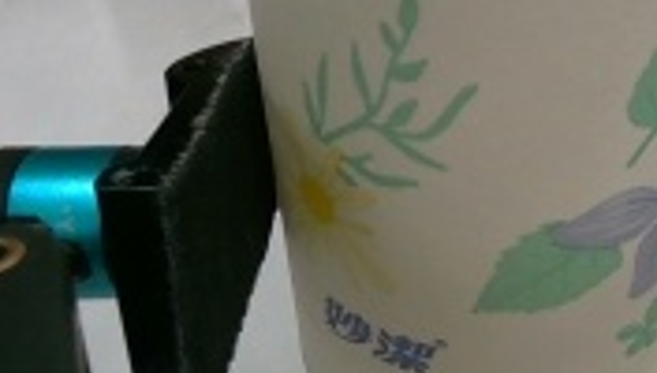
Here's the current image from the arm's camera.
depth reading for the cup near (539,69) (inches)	2.4
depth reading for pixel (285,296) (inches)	7.9
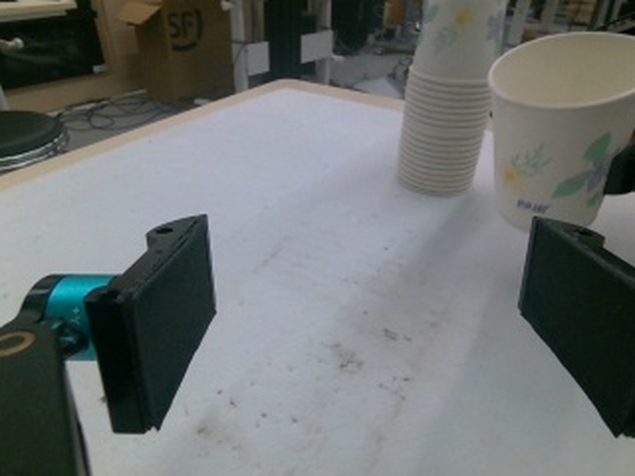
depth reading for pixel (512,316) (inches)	10.1
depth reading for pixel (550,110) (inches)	7.2
